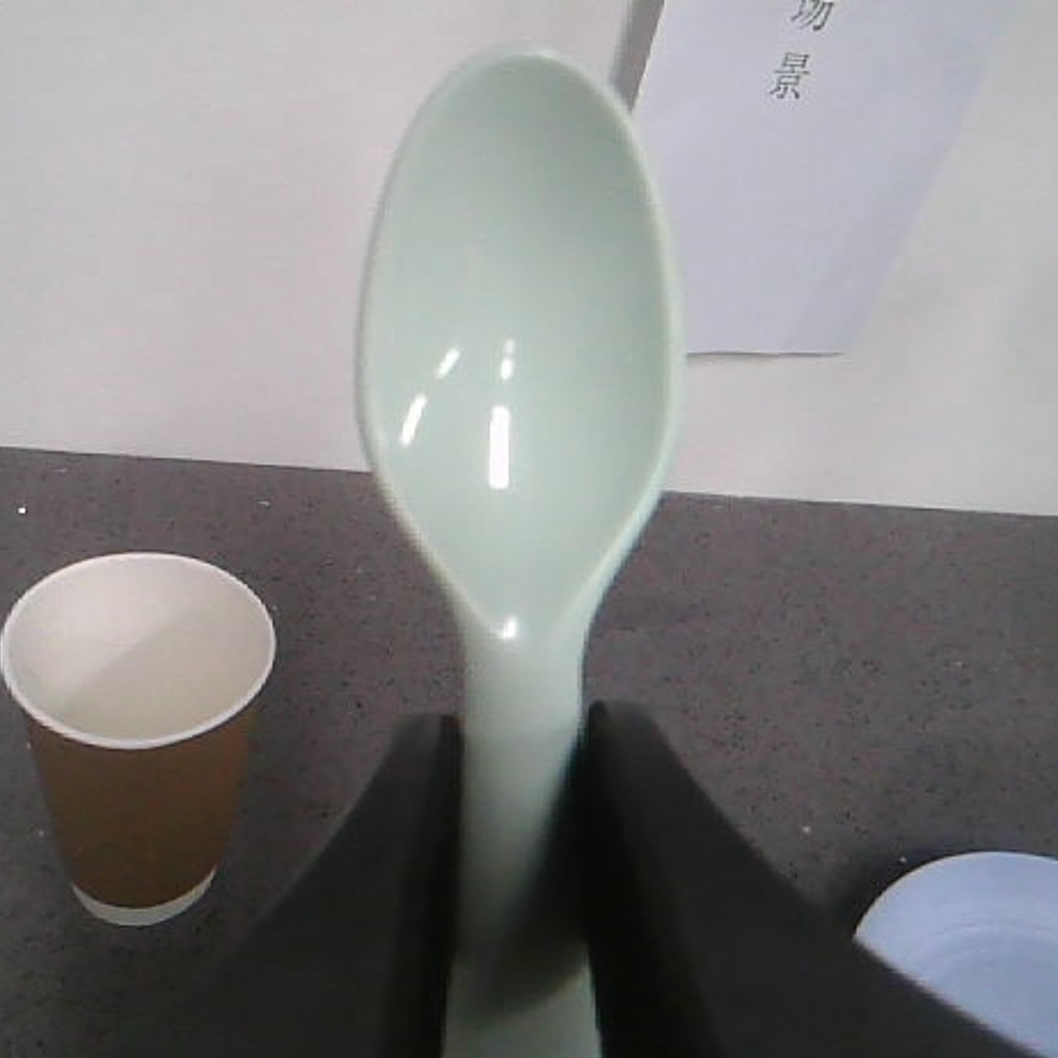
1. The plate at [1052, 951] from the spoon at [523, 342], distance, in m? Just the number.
0.493
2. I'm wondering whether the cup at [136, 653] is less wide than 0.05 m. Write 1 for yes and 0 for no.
0
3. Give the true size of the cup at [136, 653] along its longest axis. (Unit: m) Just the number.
0.134
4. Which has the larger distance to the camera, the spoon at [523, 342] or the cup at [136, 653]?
cup
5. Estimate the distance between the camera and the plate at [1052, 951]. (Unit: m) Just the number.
0.505
